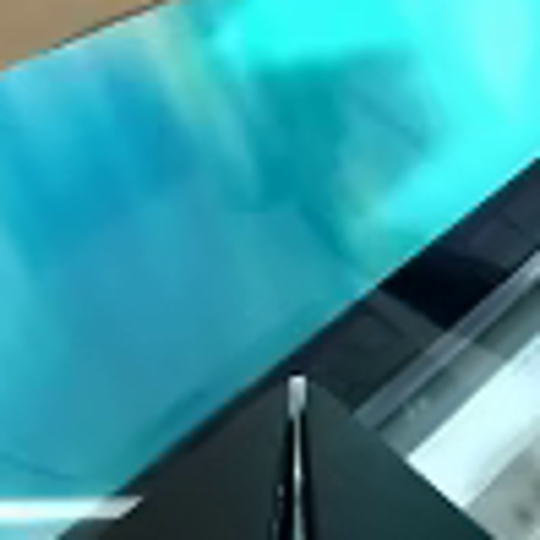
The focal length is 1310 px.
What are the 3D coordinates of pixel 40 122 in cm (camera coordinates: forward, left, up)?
(47.0, 8.2, 5.3)

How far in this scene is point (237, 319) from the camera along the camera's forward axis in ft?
1.764

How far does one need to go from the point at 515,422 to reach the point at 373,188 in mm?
137

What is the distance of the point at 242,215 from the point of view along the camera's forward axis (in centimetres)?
53.5

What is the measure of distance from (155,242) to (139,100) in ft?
0.180

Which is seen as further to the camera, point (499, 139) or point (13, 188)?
point (499, 139)

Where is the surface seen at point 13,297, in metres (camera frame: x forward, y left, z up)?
(0.469, 0.091, -0.010)

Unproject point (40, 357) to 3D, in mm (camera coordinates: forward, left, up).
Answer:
(479, 83, -32)

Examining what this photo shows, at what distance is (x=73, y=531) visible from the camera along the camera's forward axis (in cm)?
49.4

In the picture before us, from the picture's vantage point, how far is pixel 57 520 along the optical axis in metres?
0.489

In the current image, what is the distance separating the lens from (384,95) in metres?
0.584

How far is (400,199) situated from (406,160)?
0.058 feet

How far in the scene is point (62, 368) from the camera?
485 mm

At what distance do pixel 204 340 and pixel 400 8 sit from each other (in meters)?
0.179

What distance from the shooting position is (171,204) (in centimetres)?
51.1

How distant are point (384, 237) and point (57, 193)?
0.567ft

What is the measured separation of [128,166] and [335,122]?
0.110 metres

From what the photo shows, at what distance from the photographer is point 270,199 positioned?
54.4 cm

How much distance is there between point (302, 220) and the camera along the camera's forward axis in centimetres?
55.7
